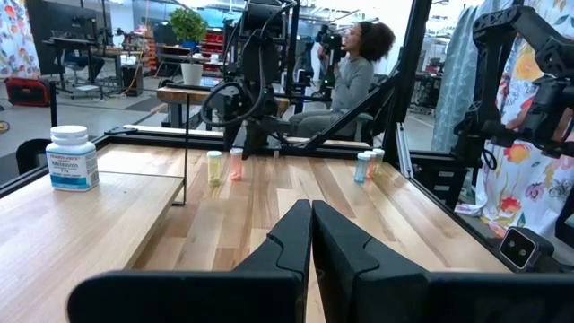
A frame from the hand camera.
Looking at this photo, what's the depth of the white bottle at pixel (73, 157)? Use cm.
38.0 cm or so.
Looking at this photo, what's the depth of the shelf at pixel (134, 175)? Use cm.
46.9 cm or so.
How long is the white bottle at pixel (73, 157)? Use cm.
9.2 cm.
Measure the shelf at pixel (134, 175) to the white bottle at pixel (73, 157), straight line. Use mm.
~100 mm
